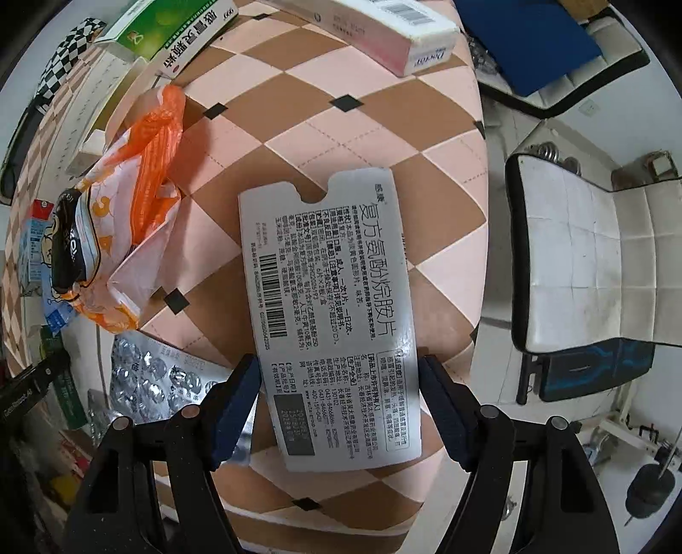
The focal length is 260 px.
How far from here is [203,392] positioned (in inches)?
4.27

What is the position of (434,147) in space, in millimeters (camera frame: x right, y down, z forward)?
(46, -68, 106)

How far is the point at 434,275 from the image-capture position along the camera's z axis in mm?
106

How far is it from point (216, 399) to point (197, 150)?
0.123m

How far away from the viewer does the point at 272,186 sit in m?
0.103

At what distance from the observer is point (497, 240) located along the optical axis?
81.2 centimetres

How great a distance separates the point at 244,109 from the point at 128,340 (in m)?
0.143

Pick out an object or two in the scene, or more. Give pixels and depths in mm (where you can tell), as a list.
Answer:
- grey printed card (333, 320): 102 mm
- orange wrapper (128, 205)

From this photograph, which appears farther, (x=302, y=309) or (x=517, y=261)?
(x=517, y=261)

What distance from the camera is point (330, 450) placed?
0.102 m

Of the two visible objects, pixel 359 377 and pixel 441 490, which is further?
pixel 441 490

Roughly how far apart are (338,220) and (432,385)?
0.243 ft

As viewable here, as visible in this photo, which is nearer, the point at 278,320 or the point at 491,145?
the point at 278,320

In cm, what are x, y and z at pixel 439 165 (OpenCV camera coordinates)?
(4.7, -5.8, 10.6)

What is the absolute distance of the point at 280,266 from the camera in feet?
0.338

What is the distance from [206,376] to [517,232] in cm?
55.5

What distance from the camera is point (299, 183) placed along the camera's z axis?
0.110 meters

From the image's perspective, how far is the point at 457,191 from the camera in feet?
0.346
